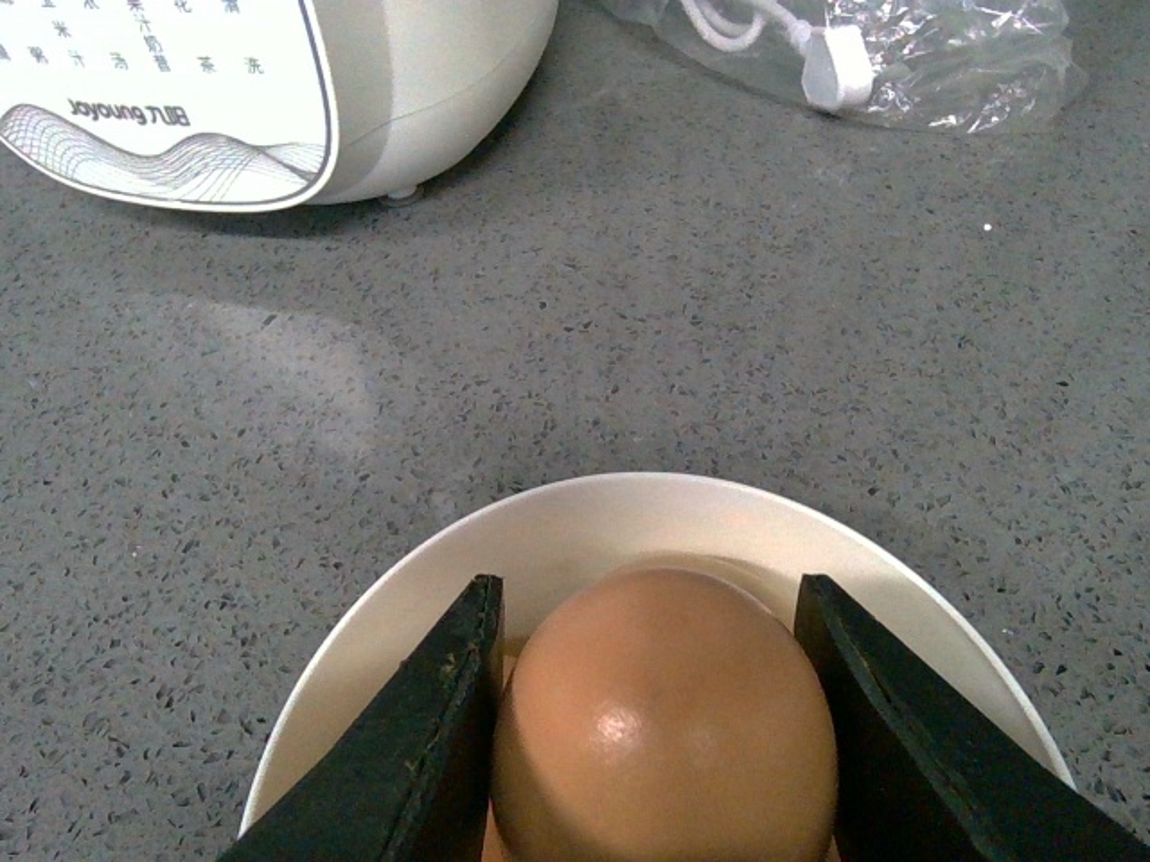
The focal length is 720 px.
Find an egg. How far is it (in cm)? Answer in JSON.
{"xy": [665, 731], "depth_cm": 7.1}
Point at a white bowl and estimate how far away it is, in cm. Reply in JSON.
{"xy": [557, 537], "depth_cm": 13.3}
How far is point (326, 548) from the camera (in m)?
0.185
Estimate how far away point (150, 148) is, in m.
0.234
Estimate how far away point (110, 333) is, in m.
0.246
